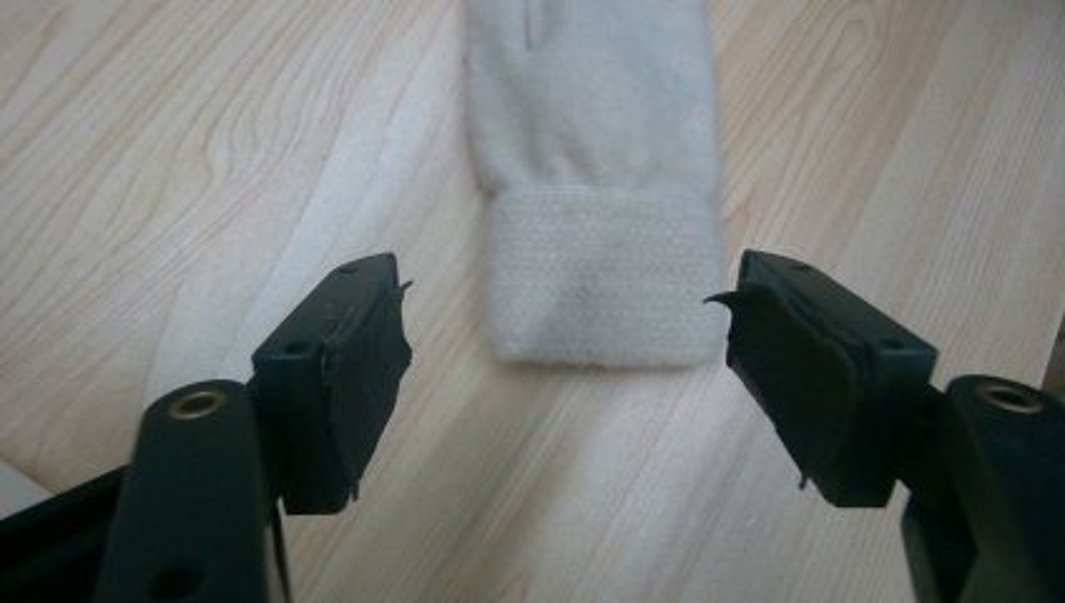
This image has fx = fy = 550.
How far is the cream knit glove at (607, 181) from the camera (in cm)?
18.2
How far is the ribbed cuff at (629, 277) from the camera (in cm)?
17.5
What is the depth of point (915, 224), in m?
0.203
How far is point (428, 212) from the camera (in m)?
0.181
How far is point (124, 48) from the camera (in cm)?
18.3
